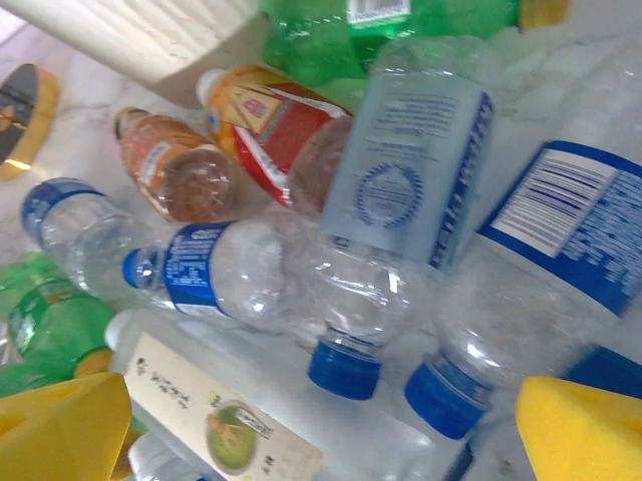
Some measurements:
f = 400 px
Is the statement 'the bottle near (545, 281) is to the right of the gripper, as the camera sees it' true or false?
True
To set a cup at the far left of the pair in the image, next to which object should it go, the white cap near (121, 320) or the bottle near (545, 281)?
The white cap
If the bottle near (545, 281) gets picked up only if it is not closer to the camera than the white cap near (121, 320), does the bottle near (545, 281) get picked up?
No
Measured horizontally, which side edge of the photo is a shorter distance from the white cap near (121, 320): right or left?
Left
